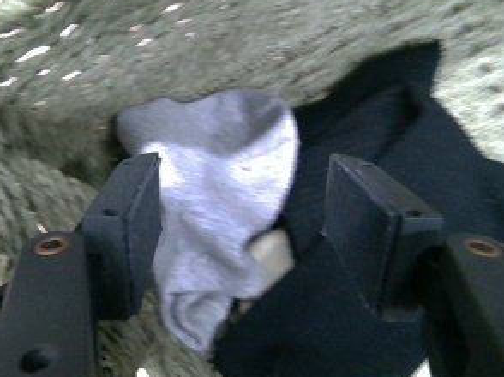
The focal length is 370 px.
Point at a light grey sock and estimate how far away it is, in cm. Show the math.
Pixel: (223, 137)
Opposite edges: (200, 100), (248, 298)
Apparent size = sqrt((248 - 200)^2 + (298 - 100)^2) = 204 px
True size: about 8.9 cm
Distance from the camera = focal length * true size / apparent size = 370 * 8.9 / 204 = 16.1 cm
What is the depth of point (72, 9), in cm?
8.1
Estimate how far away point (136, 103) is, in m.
0.153
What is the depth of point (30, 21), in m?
0.078
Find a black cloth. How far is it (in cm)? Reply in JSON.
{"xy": [309, 341], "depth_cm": 15.4}
